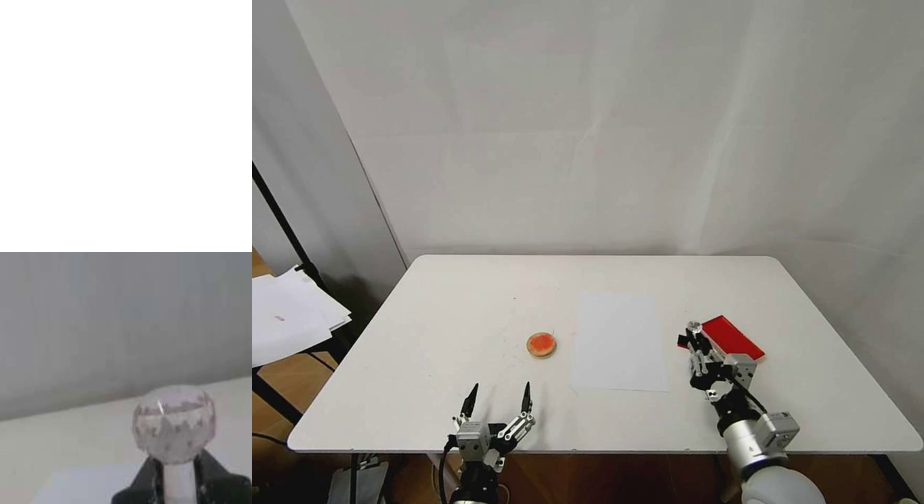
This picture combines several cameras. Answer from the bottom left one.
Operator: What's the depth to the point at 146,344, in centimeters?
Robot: 53.9
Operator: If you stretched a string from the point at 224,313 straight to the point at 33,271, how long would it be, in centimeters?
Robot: 28.3
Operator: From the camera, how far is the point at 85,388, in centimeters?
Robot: 58.0
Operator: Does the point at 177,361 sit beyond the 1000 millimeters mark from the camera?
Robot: Nope
